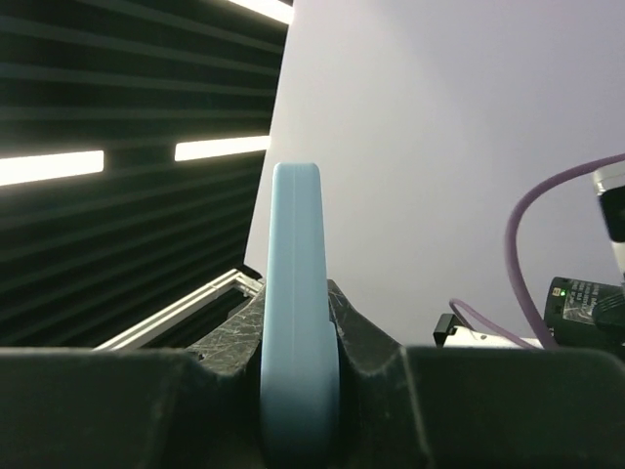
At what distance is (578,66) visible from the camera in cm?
58.3

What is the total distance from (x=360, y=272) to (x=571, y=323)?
0.586 meters

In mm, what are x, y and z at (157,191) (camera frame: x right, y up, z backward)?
(-1092, 295, -2742)

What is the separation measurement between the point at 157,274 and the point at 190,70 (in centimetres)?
158.4

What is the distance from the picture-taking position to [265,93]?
3.161 m

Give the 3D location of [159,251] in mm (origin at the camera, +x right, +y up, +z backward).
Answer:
(-1180, -144, -3000)

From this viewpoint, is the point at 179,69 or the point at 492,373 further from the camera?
the point at 179,69

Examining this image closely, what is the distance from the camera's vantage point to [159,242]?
295.9 centimetres

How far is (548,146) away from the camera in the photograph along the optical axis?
24.77 inches

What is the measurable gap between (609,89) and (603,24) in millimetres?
92

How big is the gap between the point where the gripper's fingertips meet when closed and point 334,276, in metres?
0.752

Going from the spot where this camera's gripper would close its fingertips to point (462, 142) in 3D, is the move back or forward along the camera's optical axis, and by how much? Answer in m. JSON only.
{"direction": "forward", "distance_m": 0.539}

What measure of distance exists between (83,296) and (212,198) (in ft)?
3.981

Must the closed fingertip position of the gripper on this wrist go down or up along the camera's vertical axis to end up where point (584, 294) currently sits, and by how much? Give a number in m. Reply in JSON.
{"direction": "down", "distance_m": 0.027}

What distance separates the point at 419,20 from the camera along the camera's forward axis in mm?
665

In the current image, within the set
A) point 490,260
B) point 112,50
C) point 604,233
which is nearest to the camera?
point 604,233

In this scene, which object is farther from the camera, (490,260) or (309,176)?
(490,260)

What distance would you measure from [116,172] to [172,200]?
0.541 metres

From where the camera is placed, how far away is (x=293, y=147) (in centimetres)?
85.4

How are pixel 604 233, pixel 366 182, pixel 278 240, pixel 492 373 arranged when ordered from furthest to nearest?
pixel 366 182 → pixel 604 233 → pixel 278 240 → pixel 492 373

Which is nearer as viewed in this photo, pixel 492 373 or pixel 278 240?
pixel 492 373

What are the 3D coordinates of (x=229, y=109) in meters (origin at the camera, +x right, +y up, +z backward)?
(-0.619, 0.937, -2.917)

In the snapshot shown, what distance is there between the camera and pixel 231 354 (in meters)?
0.073

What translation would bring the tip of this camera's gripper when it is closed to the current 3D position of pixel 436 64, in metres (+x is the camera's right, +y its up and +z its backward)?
(0.224, 0.315, -0.523)

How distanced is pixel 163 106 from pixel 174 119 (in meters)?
0.147

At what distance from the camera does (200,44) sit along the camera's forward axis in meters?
2.380

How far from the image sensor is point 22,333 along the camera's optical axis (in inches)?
91.84
